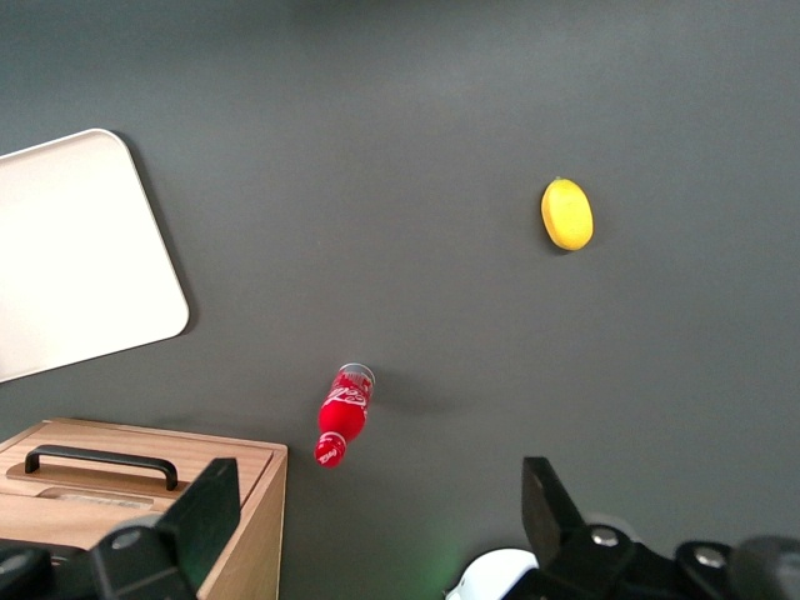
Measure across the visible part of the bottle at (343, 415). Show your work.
True size ≈ 5.3 cm
Edges: (320, 408), (365, 423)
Size in the image = √((365 − 320)² + (423 − 408)²) = 47 px
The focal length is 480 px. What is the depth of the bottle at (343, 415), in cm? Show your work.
Depth = focal length × true size ÷ size in the image = 480 × 5.3 ÷ 47 = 54.1 cm
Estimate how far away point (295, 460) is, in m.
0.665
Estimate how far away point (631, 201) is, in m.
0.585
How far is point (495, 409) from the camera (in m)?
0.646
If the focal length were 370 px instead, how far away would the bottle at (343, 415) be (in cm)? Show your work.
Depth = focal length × true size ÷ size in the image = 370 × 5.3 ÷ 47 = 41.7 cm
